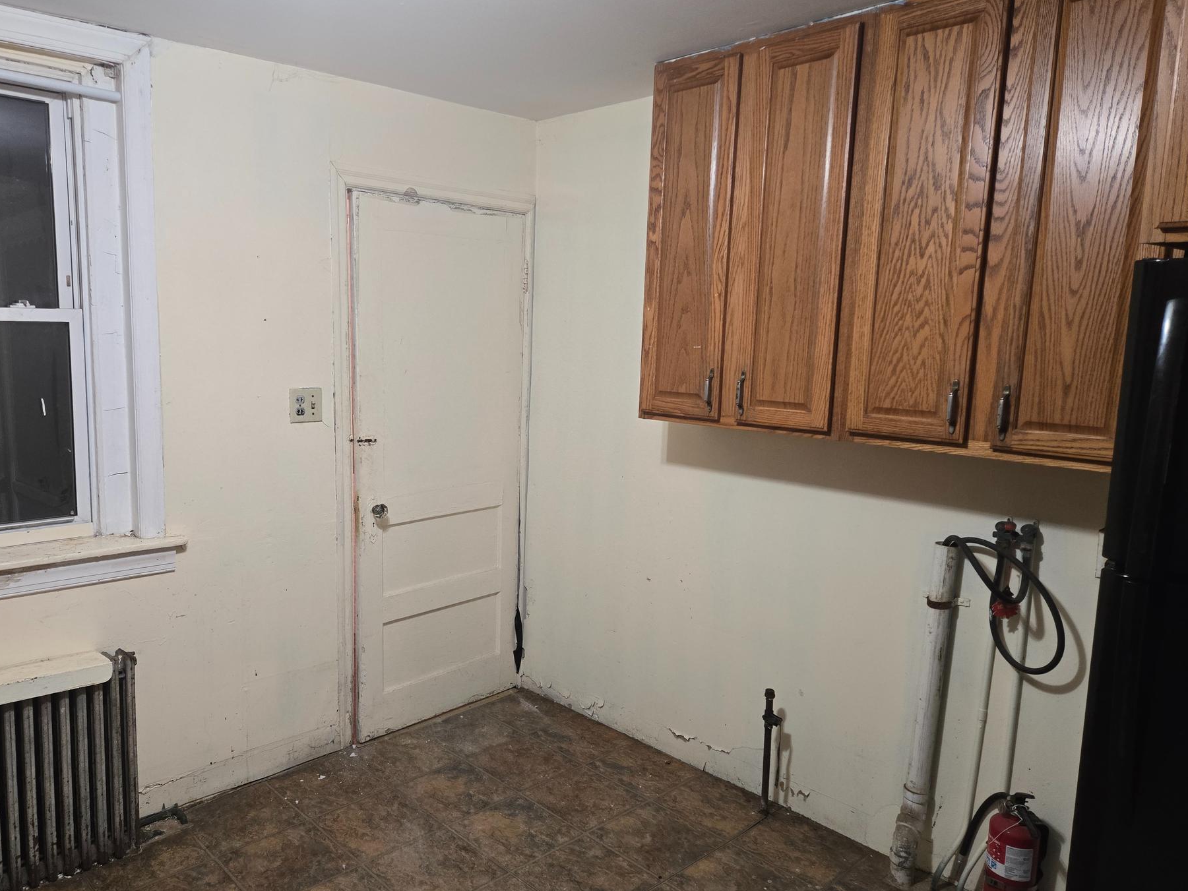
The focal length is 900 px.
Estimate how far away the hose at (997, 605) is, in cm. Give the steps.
Opposite edges: (975, 536), (1046, 674)
Physical span ≈ 40.5 cm
Span in the image = √((1046 − 975)² + (674 − 536)²) = 155 px
Distance = focal length × physical span / span in the image = 900 × 40.5 / 155 = 235.2 cm
